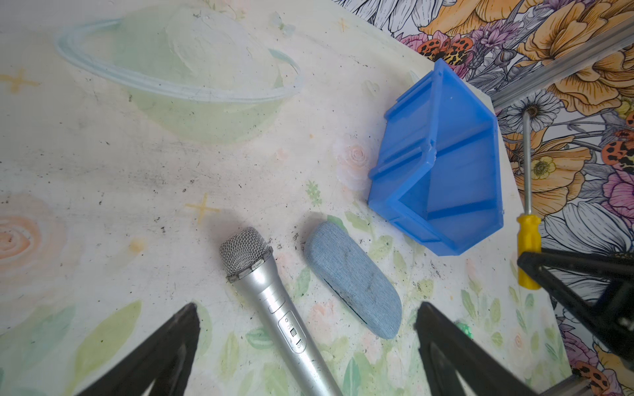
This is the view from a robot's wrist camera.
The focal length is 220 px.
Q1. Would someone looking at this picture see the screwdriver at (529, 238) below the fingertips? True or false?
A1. false

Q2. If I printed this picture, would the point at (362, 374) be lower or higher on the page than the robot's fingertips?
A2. lower

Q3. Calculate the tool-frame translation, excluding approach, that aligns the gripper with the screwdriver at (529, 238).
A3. 21.7 cm right; 4.8 cm down

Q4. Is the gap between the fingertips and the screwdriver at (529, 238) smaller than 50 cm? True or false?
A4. true

